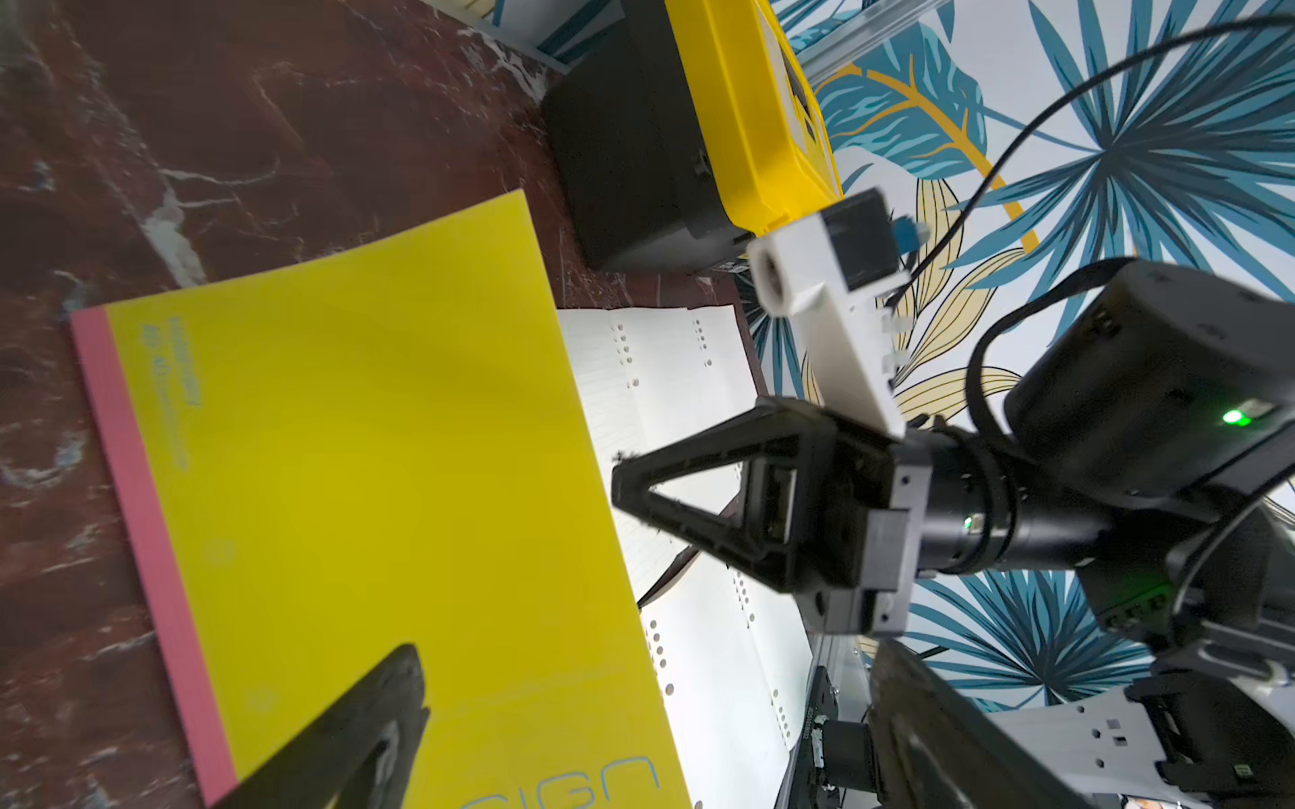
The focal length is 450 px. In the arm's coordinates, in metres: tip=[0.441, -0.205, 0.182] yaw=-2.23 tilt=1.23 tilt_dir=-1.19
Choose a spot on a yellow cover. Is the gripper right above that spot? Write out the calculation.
Yellow cover: at (753, 94)
Where the gripper would land: (341, 656)
Error right in the picture ≈ 0.092 m
Error up in the picture ≈ 0.298 m
Picture right, in the arm's axes = (cos(yaw), sin(yaw)) = (cos(-2.23), sin(-2.23)) = (-0.612, -0.790)
Picture up, in the arm's axes = (-sin(yaw), cos(yaw)) = (0.790, -0.612)
Move = error right × picture right + error up × picture up = 0.092 × (-0.612, -0.790) + 0.298 × (0.790, -0.612) = (0.179, -0.255) m
Target = tip + move = (0.441, -0.205) + (0.179, -0.255) = (0.620, -0.460) m
Length of the move = √(0.179² + (-0.255)²) = 0.312 m
Lined up (within 0.02 m)? 0.312 ≥ 0.02, so no
